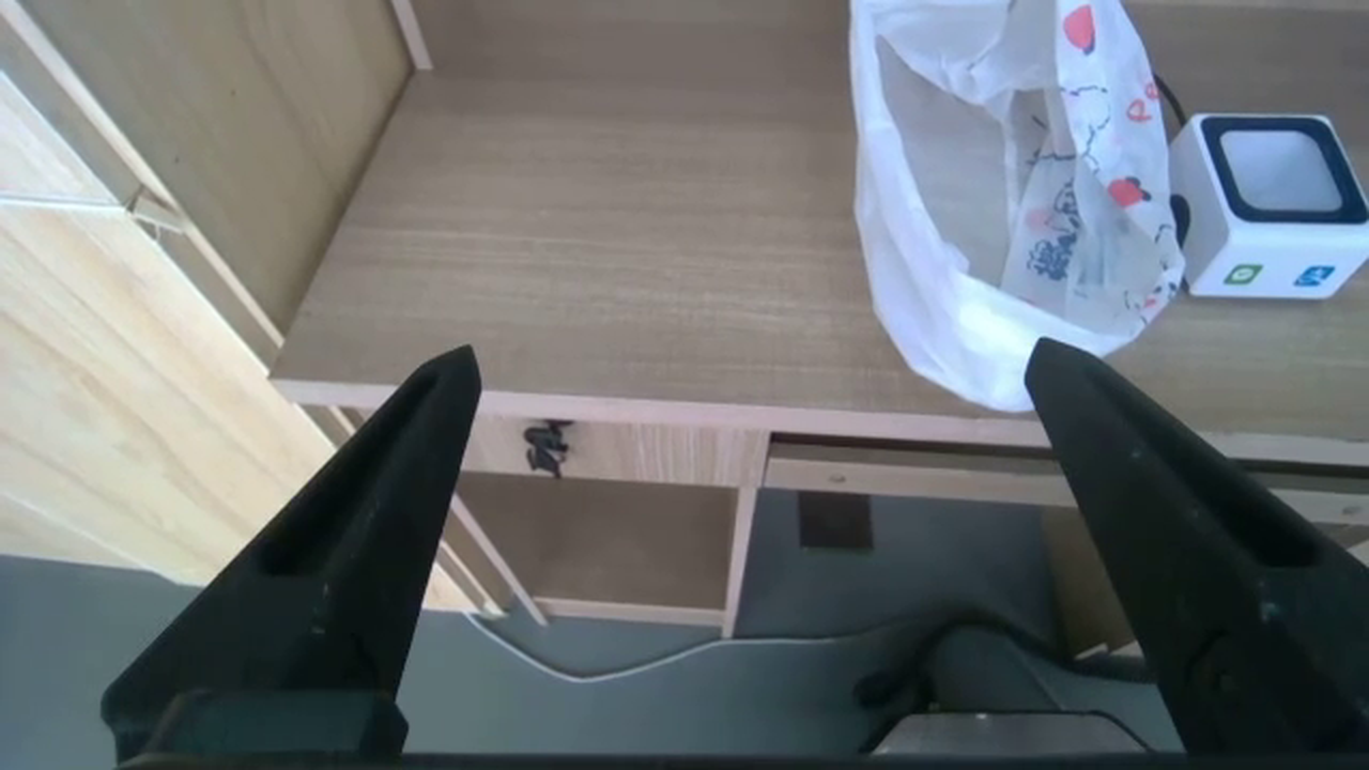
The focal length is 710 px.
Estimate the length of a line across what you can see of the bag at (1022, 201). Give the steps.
Physical size ≈ 19.2 cm
Edges: (856, 208), (1168, 196)
Size in pixels = √((1168 - 856)² + (208 - 196)²) = 312 px
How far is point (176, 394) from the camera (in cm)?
52.3
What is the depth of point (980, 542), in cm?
111.6
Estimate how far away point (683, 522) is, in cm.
100.3
